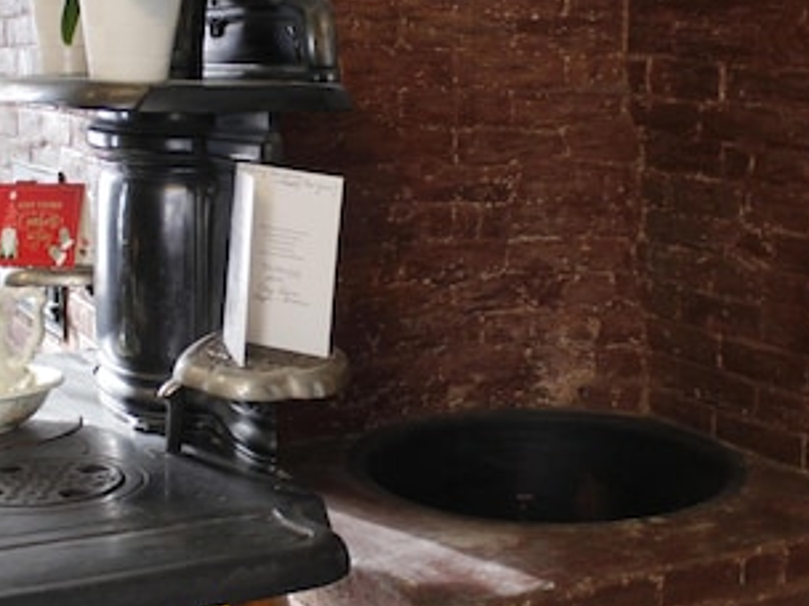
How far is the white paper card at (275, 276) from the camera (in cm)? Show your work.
Opposite edges: (255, 164), (241, 365)
Real size ≈ 25.2 cm
Size in pixels = √((255 − 241)² + (365 − 164)²) = 201 px
Focal length ≈ 1400 px
Depth = focal length × real size ÷ size in pixels = 1400 × 25.2 ÷ 201 = 175.5 cm
